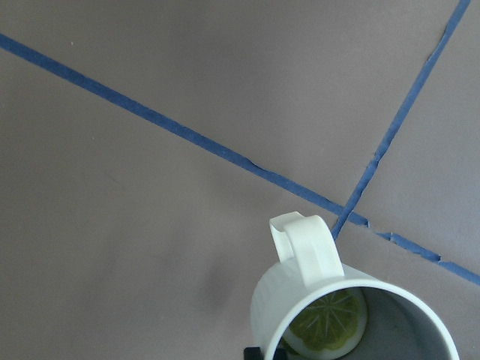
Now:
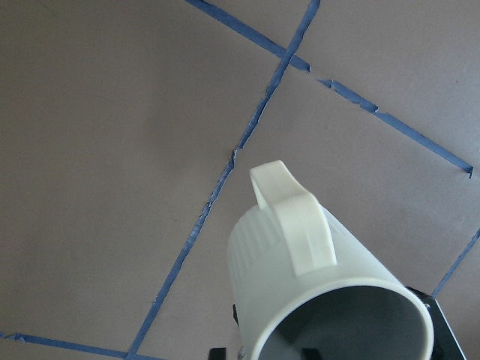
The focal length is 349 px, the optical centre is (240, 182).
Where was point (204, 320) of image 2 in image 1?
out of view
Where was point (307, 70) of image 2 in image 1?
[366, 225]
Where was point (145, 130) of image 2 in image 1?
[201, 286]
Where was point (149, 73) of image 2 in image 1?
[208, 235]
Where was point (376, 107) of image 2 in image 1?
[439, 257]
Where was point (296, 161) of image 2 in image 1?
hidden
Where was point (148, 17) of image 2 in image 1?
[211, 186]
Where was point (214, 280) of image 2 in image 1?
out of view
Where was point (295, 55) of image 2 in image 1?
[353, 211]
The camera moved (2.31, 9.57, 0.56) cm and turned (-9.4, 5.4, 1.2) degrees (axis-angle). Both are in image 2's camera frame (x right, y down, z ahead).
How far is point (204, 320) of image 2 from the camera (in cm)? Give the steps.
In image 1: out of view, so can't triangulate
Depth by eye ≈ 43.9 cm
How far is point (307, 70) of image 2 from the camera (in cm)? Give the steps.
In image 1: (366, 225)
Lens distortion: small
Corrected for the turn = (366, 225) rotated by (9.4, -5.4, -1.2) degrees = (330, 165)
Parallax in y = 165 − 70 = 95 px
Pixels from centre = 165 − 182 = -17 px
Depth = (focal length × move down − pixels from centre × move ahead) ÷ parallax = (349 × 9.57 − (-17) × 0.56) ÷ 95 = (3339.93 − (-9.52)) ÷ 95 = 3349.45 ÷ 95 = 35.3 cm
